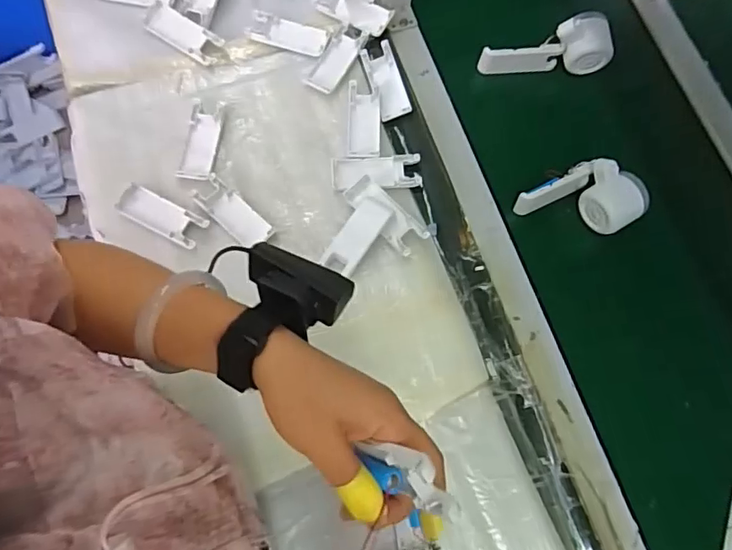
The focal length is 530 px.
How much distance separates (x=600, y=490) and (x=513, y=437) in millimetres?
101

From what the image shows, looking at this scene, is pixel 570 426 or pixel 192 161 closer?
pixel 570 426

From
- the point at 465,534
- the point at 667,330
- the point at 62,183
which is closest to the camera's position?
the point at 465,534

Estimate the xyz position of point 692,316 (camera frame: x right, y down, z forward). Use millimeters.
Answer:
(362, 46, 584)

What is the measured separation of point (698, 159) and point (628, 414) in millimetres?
413

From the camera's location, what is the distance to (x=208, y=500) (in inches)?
12.23

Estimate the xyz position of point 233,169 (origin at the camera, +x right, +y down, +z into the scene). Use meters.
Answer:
(-0.159, -0.127, 0.633)

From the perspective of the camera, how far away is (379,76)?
66.5 centimetres

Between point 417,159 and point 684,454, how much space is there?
1.489ft

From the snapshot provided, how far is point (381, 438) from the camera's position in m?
0.30

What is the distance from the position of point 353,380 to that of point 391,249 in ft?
0.99

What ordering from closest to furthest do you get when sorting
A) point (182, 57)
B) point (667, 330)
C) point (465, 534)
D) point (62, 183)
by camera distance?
point (465, 534) → point (667, 330) → point (182, 57) → point (62, 183)

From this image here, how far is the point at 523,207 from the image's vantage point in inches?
24.64

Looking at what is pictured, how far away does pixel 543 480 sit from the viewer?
0.55m

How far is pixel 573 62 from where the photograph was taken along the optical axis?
0.68 meters

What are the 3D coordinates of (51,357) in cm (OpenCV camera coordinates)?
(-15.0, 3.9, 25.3)

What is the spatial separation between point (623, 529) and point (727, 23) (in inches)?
26.94

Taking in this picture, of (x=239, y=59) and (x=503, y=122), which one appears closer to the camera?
(x=239, y=59)

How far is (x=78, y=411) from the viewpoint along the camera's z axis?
254 mm

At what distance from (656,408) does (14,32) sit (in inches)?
43.40

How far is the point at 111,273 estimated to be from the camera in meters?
0.36

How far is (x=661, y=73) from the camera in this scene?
0.74m

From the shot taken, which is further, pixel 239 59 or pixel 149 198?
pixel 239 59
